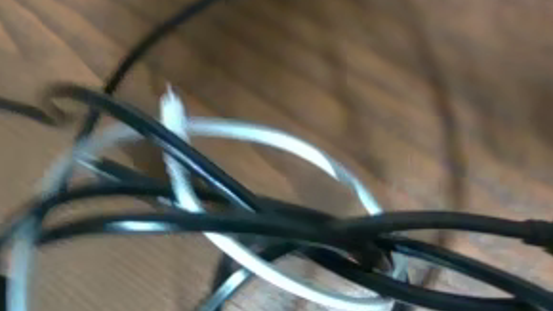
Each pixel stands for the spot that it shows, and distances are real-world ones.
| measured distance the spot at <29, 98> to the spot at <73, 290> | 94 mm |
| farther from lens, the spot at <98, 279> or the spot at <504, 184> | the spot at <98, 279> |
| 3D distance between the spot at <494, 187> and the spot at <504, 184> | 3 mm |
